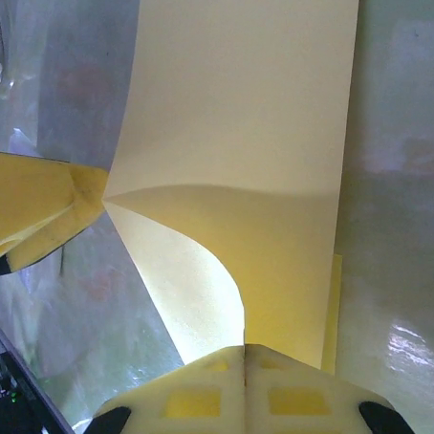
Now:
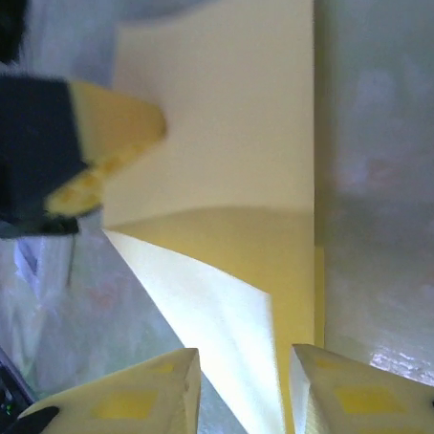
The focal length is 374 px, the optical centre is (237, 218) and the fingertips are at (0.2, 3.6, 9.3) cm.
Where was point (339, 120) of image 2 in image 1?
[368, 89]
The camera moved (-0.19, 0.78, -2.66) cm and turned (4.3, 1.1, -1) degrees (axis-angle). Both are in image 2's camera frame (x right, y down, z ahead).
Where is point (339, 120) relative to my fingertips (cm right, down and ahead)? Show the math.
Match in image 1: (368, 89)
Lens distortion: small
Without the rotation = (368, 89) rotated by (-4.3, -1.1, 1) degrees = (359, 123)
Shift in x = 359 - 339 = 20 px
Pixels from centre = 359 - 237 = 122 px
Depth = (focal length * move right - pixels from centre * move ahead) / shift = (374 * (-0.19) - 122 * (-2.66)) / 20 = (-71.06 - (-324.52)) / 20 = 253.46 / 20 = 12.7 cm
Right of the camera = (x - centre x) * depth / focal length = (339 - 237) * 12.7 / 374 = 3.5 cm
Down from the camera = (y - centre y) * depth / focal length = (120 - 218) * 12.7 / 374 = -3.3 cm
Offset = (right, down, depth) - fingertips = (3.5, -3.3, 12.7) - (0.2, 3.6, 9.3) = (3.3, -6.9, 3.4) cm
If I closed now, would that point be between the fingertips? no
